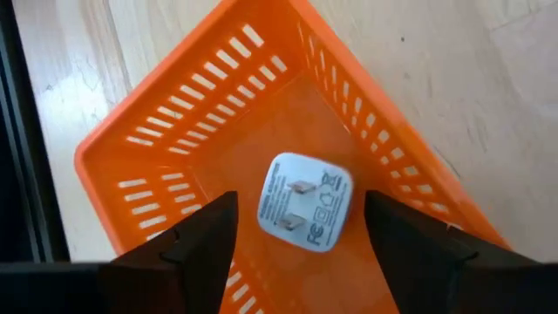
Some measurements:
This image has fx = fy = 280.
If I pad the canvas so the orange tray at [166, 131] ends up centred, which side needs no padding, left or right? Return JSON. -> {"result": "right"}
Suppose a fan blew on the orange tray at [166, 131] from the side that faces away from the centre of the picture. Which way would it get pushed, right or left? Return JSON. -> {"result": "right"}
